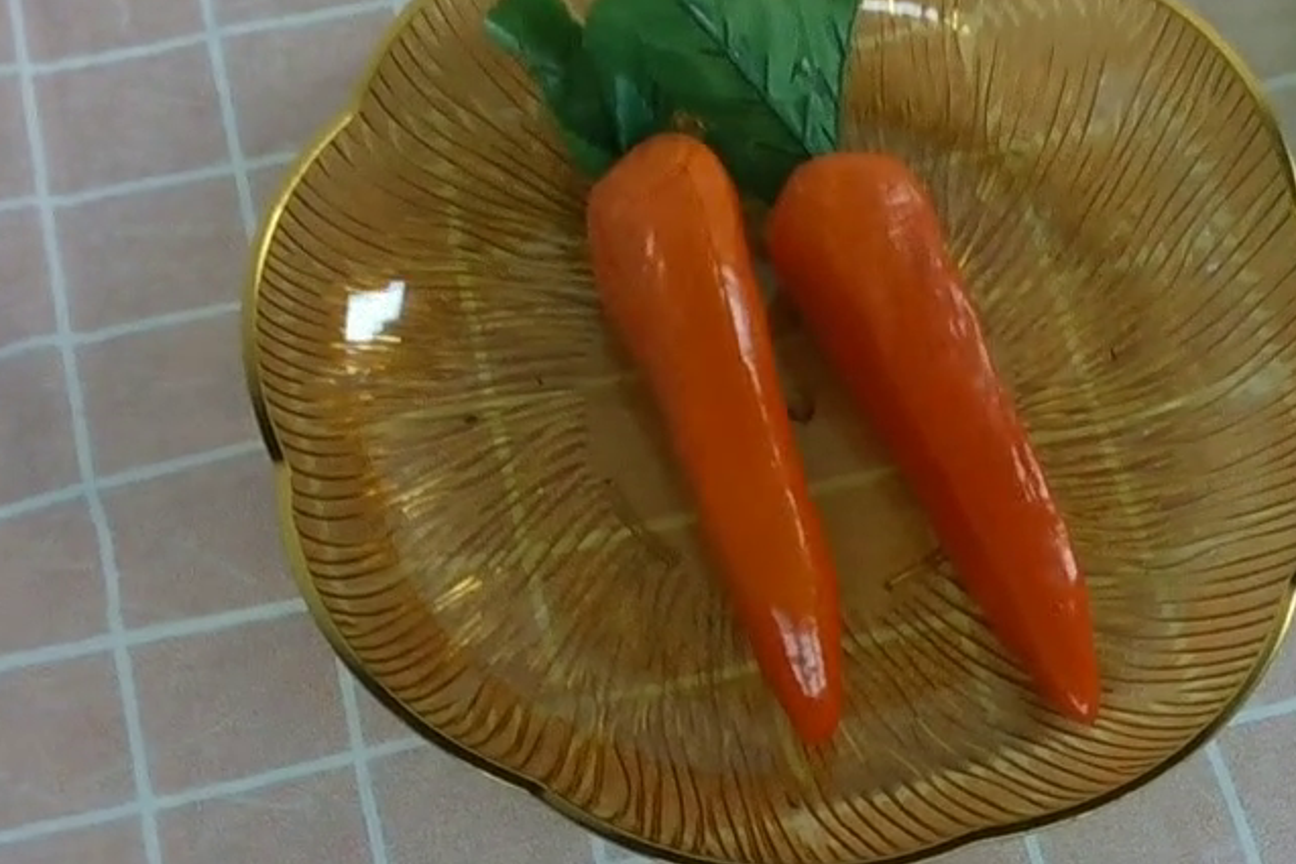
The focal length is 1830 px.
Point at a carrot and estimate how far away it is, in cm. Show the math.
Position in the image: (676, 283)
Opposite edges: (578, 23), (841, 678)
Size in pixels = sqrt((841 - 578)^2 + (678 - 23)^2) = 706 px
Physical size ≈ 16.7 cm
Distance = focal length * physical size / size in pixels = 1830 * 16.7 / 706 = 43.3 cm
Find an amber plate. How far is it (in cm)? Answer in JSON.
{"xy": [487, 517], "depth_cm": 43.1}
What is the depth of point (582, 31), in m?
0.431
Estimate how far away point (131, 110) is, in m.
0.465
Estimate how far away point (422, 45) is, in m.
0.432
